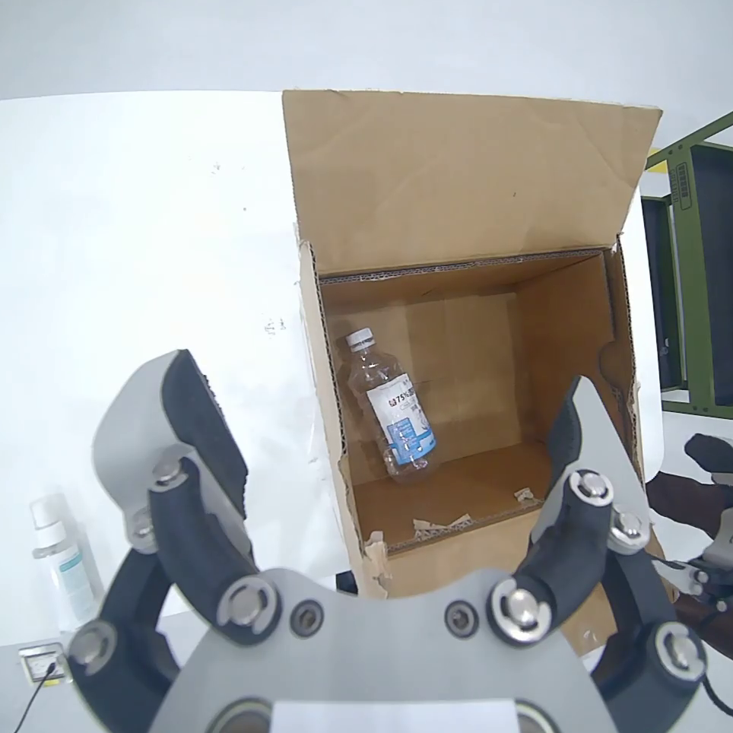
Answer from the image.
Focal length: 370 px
Quick check: is the bottle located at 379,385 too wide for fingers that open to 4 inches? no
In the image, is the bottle up or down from the cardboard box located at 460,226? down
